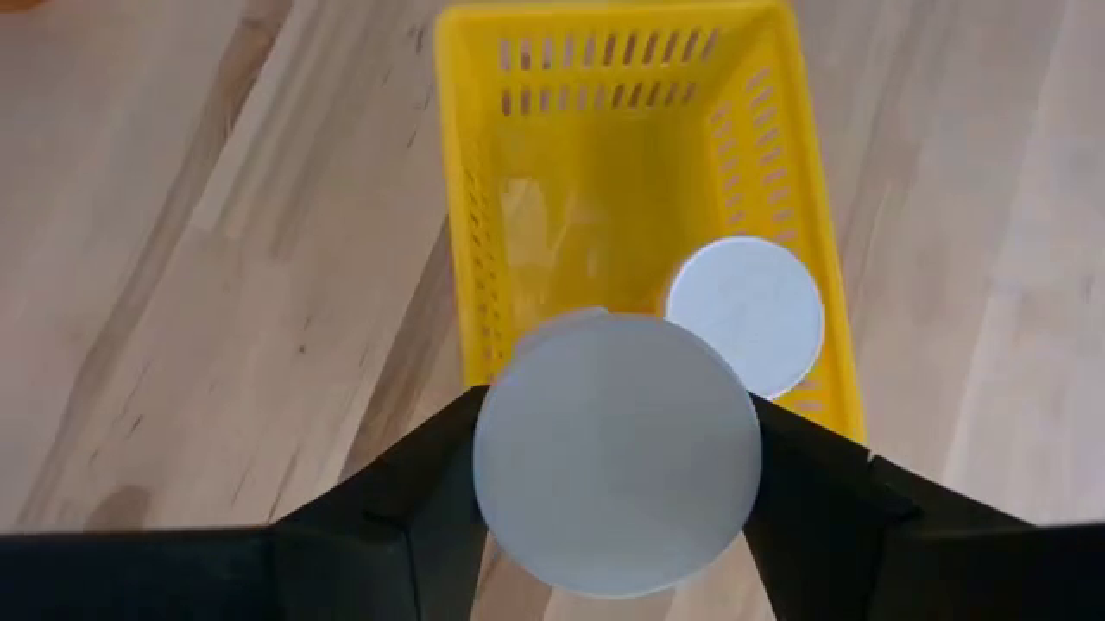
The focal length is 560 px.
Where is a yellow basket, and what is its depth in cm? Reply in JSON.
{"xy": [627, 118], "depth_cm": 22.0}
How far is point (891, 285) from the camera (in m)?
0.228
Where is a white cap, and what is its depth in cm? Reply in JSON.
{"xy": [743, 294], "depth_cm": 14.7}
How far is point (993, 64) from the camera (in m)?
0.242
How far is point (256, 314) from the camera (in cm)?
20.3
